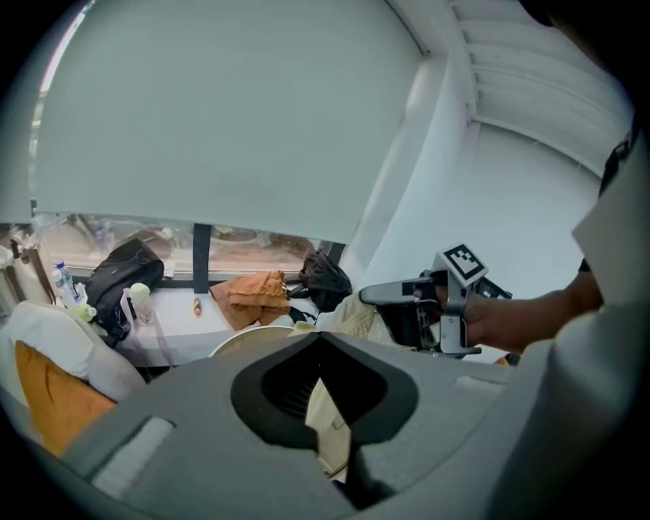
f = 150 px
point (391, 158) camera range: 895 mm
point (330, 194) camera range: 807 mm
point (299, 248) camera range: 1248 mm
point (419, 188) camera range: 868 mm
point (324, 287) camera range: 808 mm
point (441, 260) camera range: 189 mm
